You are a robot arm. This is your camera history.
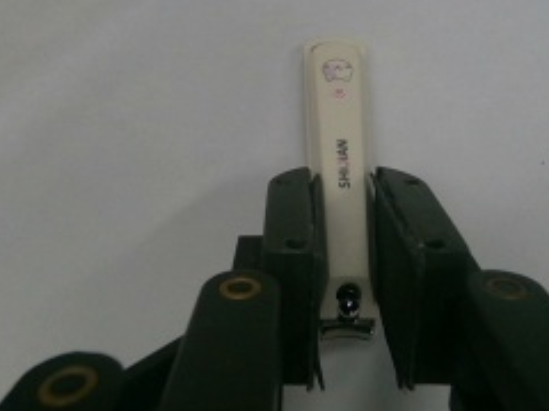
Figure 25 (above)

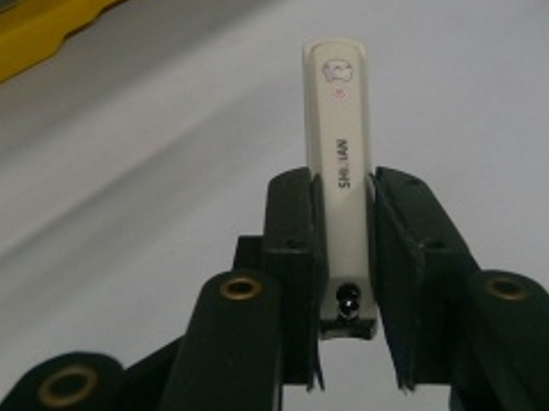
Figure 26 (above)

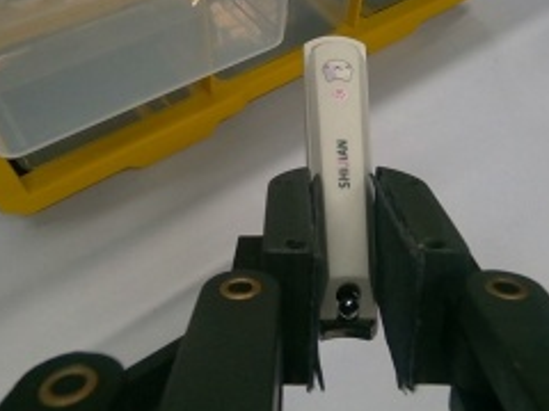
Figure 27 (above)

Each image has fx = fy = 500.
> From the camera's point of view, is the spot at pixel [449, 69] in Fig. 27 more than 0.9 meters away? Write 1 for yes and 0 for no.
0
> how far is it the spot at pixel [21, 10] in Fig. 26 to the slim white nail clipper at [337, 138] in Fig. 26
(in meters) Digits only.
0.213
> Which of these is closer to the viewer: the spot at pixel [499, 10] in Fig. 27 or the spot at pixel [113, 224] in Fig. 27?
spot at pixel [113, 224] in Fig. 27
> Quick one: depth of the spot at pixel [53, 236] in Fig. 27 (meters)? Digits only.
0.284
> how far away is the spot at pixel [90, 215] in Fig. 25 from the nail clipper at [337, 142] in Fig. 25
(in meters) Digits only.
0.060
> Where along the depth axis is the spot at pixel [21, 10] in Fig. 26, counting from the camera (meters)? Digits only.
0.238
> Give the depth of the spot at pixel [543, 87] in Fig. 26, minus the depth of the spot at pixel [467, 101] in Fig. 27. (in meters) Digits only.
-0.100
